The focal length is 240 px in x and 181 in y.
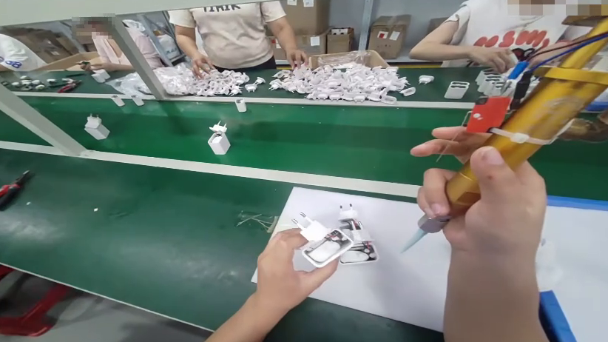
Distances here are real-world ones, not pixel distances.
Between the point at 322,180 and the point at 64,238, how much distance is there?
55.9 centimetres

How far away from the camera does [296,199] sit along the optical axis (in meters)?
0.48

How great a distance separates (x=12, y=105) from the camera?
0.49 meters

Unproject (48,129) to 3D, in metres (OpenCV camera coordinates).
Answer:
(-0.668, -0.144, 0.574)

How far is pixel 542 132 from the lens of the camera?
0.492 feet

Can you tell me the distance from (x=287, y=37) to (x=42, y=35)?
486.1cm

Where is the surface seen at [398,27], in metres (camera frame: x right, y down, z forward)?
(0.890, -1.814, 2.404)

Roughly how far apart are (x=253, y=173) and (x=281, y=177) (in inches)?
3.11

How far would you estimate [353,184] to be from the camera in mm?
493

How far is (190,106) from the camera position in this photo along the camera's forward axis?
953 mm

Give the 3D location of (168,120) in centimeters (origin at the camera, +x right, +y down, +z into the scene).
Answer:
(-57.2, -27.9, 96.5)

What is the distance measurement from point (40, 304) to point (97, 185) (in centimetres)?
110.8

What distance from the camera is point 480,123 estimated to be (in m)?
0.16

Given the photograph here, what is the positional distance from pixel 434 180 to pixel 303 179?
0.35m

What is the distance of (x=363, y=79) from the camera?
2.842 feet

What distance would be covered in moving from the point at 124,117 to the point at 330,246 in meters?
1.08

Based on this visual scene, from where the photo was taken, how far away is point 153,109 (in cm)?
96.8

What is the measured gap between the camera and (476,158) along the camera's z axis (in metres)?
0.15
